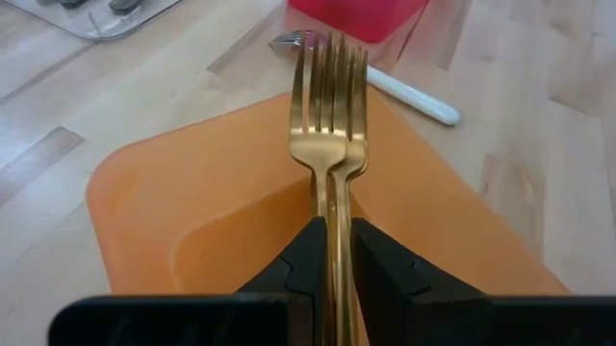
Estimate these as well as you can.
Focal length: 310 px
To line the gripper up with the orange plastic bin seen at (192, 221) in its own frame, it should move 7.5 centimeters to the left and 2.7 centimeters down.
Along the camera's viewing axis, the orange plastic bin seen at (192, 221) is 17.2 centimeters out.
